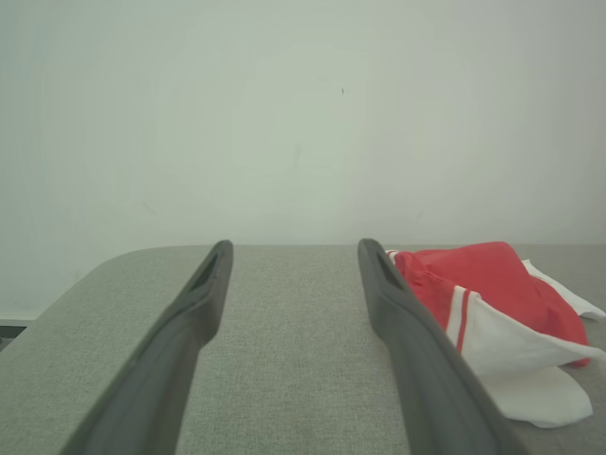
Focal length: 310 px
the spot at pixel [20, 133] or the spot at pixel [531, 370] nearer camera: the spot at pixel [531, 370]
camera range to the spot at pixel [402, 169]: 637 millimetres
camera range to the spot at pixel [527, 298]: 234 millimetres
camera depth of the spot at pixel [502, 181]: 654 millimetres
